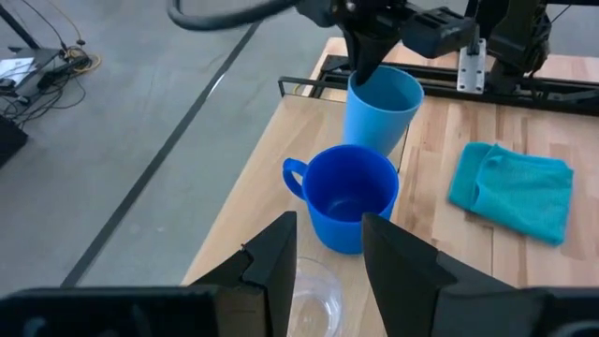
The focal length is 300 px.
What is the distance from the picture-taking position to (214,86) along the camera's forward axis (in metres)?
2.171

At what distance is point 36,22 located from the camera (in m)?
3.007

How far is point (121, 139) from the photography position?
1.977m

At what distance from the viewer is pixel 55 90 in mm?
2428

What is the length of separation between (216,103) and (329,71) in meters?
1.503

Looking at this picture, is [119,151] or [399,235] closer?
[399,235]

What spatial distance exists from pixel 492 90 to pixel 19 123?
2980 mm

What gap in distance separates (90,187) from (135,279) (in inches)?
28.90

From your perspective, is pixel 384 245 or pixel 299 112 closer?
pixel 384 245

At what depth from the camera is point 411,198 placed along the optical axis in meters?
0.517

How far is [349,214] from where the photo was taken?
339mm

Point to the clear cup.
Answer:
[314, 299]

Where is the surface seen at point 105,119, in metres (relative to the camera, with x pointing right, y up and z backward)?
(-1.395, 0.370, -2.128)

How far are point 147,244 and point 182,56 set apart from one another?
1649 mm

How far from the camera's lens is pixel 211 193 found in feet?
5.292

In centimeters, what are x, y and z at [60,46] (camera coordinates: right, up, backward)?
(-217.1, 112.4, -268.9)

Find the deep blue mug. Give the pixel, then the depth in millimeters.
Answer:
(351,196), 341 millimeters

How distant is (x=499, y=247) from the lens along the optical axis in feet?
1.480

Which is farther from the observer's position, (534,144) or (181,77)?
(181,77)
